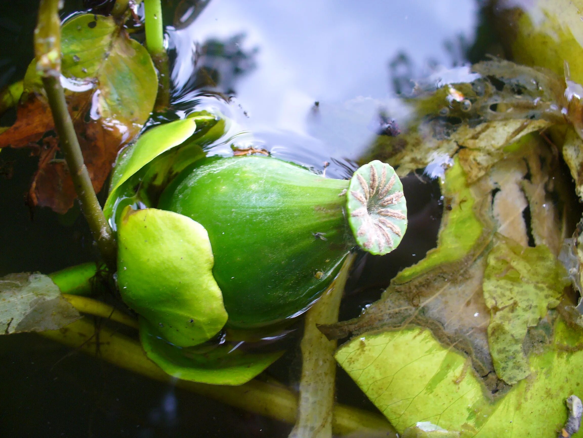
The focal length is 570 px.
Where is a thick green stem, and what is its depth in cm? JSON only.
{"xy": [79, 171], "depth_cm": 6.6}
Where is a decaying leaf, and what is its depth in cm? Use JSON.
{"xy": [466, 260], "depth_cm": 9.2}
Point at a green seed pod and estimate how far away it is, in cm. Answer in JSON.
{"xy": [240, 232], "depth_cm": 7.1}
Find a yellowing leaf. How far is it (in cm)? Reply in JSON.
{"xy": [518, 300], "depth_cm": 9.1}
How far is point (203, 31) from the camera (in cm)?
10.3
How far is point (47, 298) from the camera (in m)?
0.08
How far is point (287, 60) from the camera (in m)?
0.10
